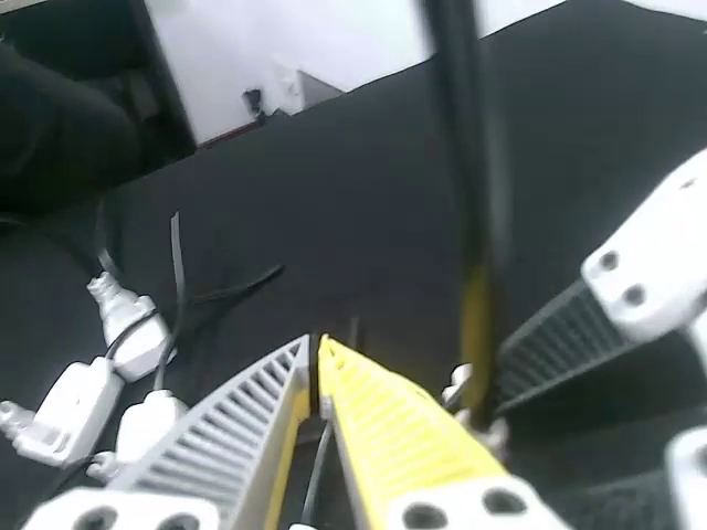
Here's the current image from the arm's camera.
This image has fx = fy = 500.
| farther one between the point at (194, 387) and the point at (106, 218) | point at (106, 218) |
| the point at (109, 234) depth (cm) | 39.2 |
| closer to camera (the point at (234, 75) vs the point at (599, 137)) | point at (599, 137) |
